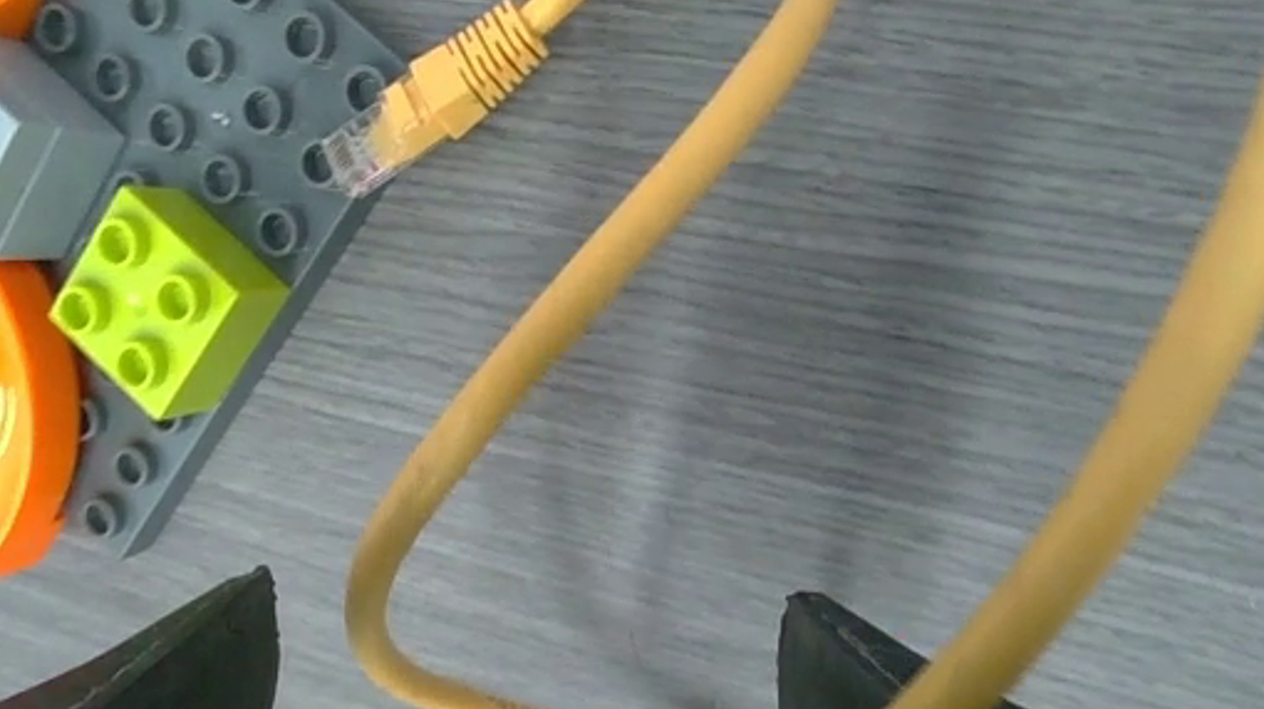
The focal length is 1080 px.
How long is the yellow plug at pixel x=474, y=70 please? No need to be exact.
About 4 centimeters.

How far away from the viewer does the yellow plug at pixel x=474, y=70 sit? No need to be exact.
About 19 centimeters.

